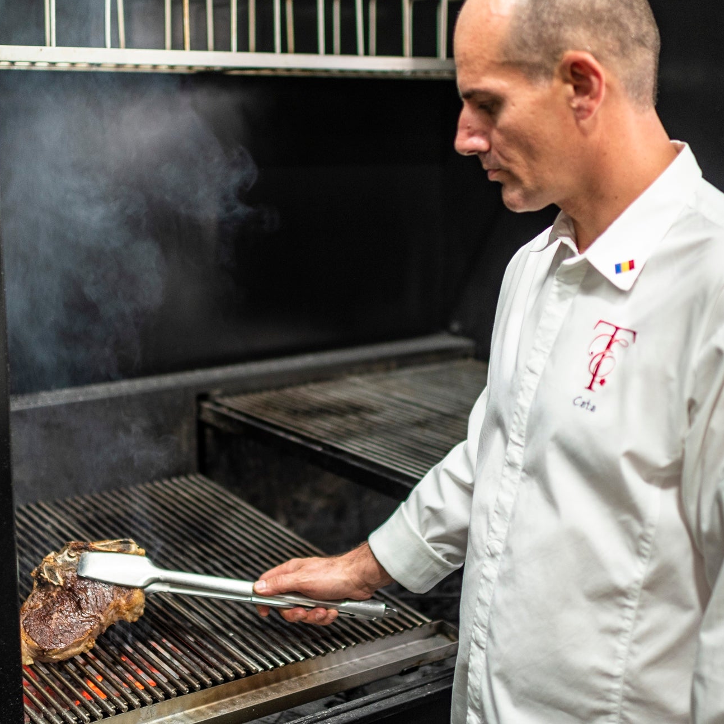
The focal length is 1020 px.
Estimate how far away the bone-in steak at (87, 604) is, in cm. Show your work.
Opposite edges: (70, 541), (70, 657)
True size ≈ 18.5 cm
Apparent size = 657 − 541 = 116 px
Distance = focal length × true size ÷ apparent size = 1020 × 18.5 ÷ 116 = 162.7 cm
